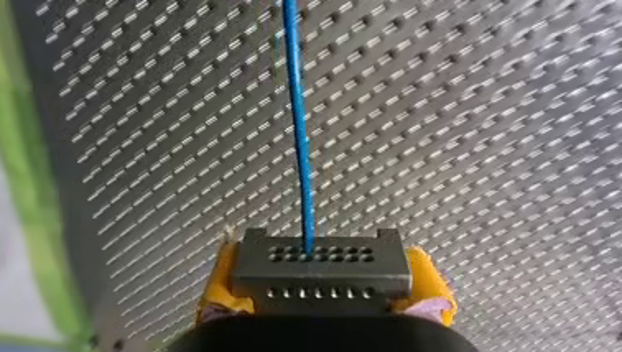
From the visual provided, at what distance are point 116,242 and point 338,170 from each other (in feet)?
0.750

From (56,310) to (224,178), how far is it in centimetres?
28.6

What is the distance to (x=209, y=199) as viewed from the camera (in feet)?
1.388

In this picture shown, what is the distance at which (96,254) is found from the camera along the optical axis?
1.573 feet

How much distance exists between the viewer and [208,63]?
1.136ft

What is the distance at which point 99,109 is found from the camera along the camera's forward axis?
37.8cm

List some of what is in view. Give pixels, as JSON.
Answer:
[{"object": "grey connector", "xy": [321, 267]}]

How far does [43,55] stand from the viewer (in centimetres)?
35.5

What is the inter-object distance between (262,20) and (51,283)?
373 mm

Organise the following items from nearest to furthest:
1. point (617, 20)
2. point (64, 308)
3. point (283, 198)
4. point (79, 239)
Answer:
point (617, 20) < point (283, 198) < point (79, 239) < point (64, 308)

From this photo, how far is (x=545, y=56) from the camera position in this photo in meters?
0.320

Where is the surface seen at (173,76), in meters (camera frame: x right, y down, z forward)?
(-0.098, -0.071, 0.357)

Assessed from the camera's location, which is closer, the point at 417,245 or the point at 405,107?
the point at 405,107

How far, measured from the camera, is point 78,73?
361 mm

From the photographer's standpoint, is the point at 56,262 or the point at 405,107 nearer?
the point at 405,107

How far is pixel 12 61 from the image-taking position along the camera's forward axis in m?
0.360

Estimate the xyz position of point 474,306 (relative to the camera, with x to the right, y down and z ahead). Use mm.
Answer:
(159, 127, 477)

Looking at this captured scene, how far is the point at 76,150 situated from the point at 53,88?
0.056m
